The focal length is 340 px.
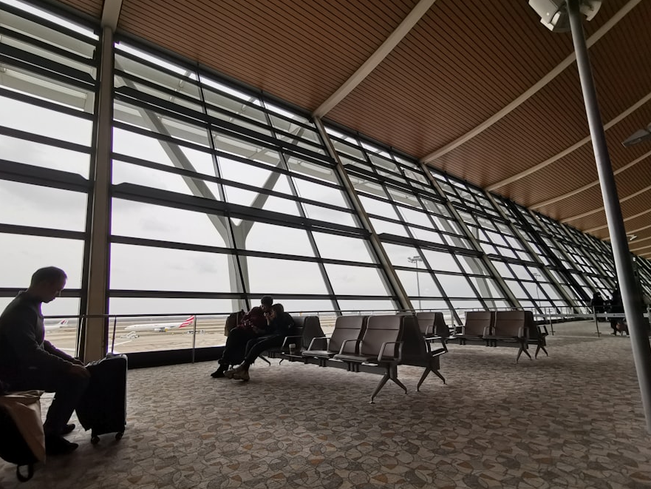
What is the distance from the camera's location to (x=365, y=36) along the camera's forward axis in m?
9.32

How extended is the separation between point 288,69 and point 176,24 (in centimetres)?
310

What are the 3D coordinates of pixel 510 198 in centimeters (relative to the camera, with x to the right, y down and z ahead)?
(1099, -271, 2015)

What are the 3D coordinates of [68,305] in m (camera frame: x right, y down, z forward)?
(-4.17, 0.98, 5.54)

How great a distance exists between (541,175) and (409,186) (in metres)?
8.28

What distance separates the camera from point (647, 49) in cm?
1028

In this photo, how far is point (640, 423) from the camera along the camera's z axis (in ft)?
8.75

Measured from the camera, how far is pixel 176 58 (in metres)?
9.55

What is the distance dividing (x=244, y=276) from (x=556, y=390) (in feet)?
18.3

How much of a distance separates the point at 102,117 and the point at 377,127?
30.2ft

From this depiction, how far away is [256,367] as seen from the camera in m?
6.15

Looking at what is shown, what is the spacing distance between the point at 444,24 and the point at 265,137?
564 cm

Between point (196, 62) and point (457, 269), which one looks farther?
point (457, 269)

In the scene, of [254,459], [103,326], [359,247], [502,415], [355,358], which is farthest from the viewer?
[359,247]

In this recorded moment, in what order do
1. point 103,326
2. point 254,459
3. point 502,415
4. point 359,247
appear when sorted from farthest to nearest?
point 359,247 → point 103,326 → point 502,415 → point 254,459

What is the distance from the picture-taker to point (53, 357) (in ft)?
7.57

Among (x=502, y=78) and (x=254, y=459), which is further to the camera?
(x=502, y=78)

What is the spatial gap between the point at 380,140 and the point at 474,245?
568 cm

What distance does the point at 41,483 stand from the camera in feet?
6.58

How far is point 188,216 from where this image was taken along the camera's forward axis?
7412 mm

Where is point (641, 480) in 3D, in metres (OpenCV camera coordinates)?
(1.69, 1.27, 1.82)

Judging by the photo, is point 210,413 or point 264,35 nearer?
point 210,413

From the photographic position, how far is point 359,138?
1361 cm
